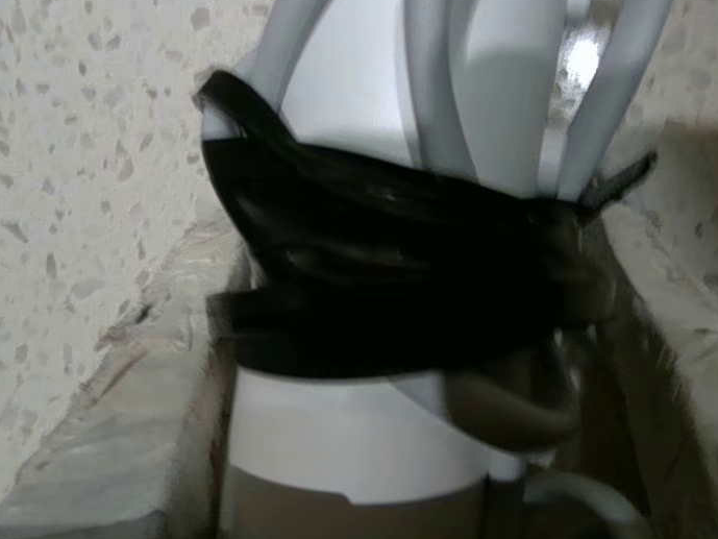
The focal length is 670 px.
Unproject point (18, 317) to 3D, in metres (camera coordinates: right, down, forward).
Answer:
(-0.071, 0.010, 0.138)

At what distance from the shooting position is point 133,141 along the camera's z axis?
0.133m

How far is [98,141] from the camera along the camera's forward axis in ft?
0.440

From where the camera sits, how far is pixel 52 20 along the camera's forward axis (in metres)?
0.135

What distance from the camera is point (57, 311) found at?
5.39 inches

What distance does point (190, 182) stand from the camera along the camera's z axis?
0.132 m

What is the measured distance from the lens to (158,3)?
13.1 centimetres

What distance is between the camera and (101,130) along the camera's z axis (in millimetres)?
134

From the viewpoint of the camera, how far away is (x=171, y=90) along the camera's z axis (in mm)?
131

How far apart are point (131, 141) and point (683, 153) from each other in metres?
0.104

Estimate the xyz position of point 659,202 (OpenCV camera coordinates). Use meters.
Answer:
(0.053, -0.012, 0.117)

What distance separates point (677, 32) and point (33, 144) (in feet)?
0.412

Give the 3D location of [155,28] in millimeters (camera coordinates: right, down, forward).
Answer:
(-40, -48, 131)

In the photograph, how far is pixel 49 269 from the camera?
0.449ft

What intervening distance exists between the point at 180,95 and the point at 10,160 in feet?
0.128

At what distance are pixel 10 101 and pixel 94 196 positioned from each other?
0.027m

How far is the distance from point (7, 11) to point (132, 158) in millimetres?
41
